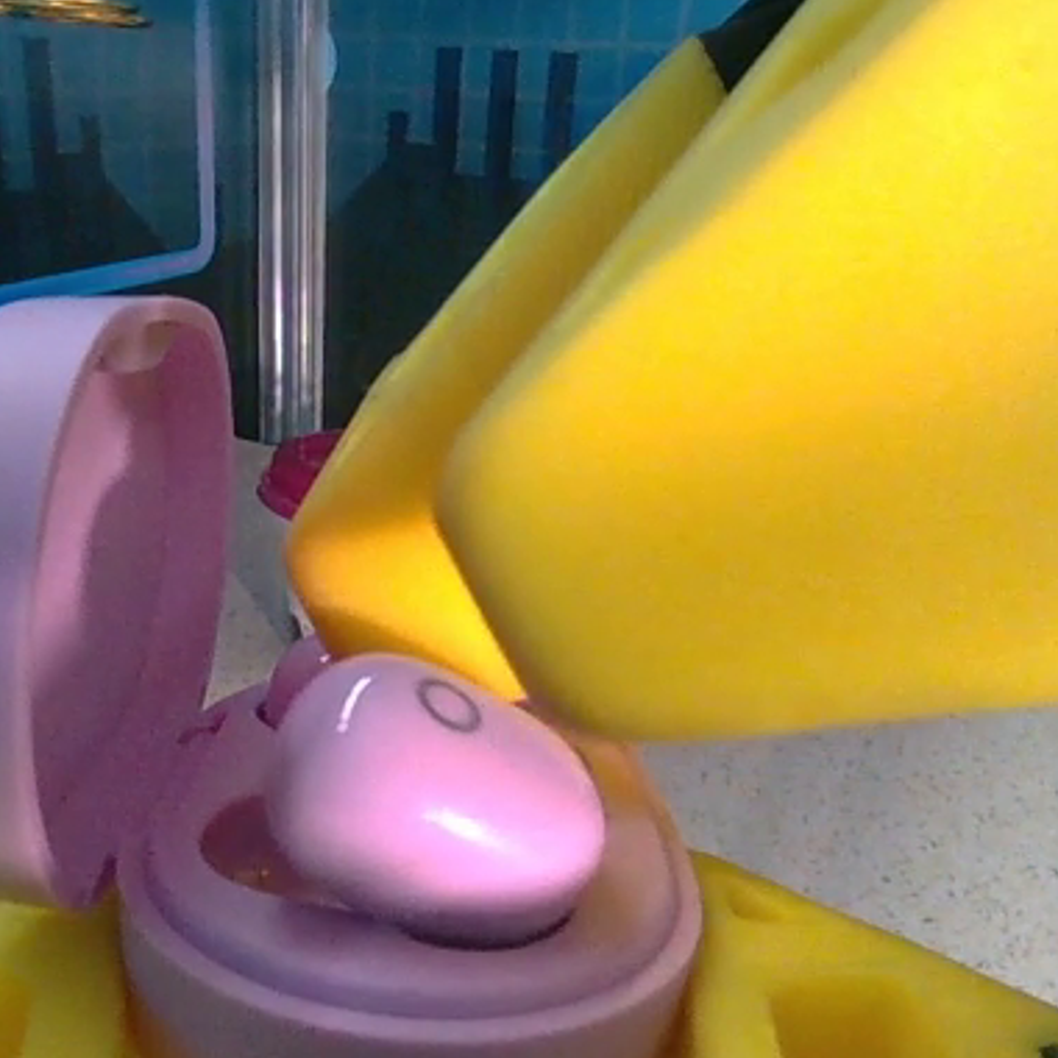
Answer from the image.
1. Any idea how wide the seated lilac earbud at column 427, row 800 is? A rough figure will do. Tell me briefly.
The width across the seated lilac earbud at column 427, row 800 works out to 2cm.
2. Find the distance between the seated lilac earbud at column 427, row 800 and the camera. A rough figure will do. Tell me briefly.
Along the camera's viewing axis, the seated lilac earbud at column 427, row 800 is 6cm out.
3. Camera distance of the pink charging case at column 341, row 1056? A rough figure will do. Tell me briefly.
In camera coordinates, the pink charging case at column 341, row 1056 has a depth of 6cm.
